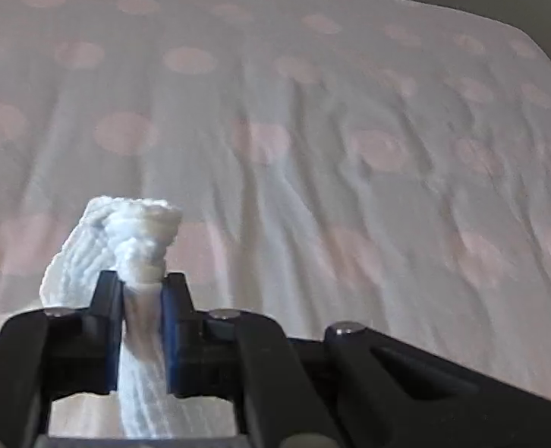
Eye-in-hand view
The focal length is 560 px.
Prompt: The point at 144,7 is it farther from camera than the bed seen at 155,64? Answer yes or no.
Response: yes

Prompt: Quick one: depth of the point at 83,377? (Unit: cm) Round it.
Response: I'd say 9 cm.

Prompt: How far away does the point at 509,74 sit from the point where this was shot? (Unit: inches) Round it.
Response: Roughly 36 in.

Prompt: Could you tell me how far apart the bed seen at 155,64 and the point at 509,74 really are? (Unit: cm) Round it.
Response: It comes to 62 cm.

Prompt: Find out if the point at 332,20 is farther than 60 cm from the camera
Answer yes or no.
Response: yes

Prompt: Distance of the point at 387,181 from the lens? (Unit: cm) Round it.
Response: 63 cm from the camera.

